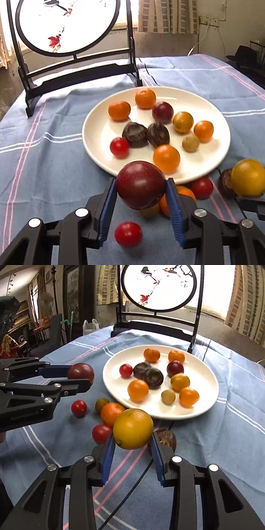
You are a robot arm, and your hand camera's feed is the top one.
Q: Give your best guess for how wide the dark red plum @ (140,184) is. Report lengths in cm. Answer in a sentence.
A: To grasp the dark red plum @ (140,184), the gripper must open about 3.5cm.
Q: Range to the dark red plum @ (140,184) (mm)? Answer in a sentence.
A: The dark red plum @ (140,184) has a depth from the camera of 104mm.
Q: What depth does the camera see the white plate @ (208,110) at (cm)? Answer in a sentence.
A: Relative to the camera, the white plate @ (208,110) sits at a depth of 30.3cm.
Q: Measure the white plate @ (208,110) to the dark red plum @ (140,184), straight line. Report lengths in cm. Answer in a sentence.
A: The direct distance between the white plate @ (208,110) and the dark red plum @ (140,184) works out to 26.0cm.
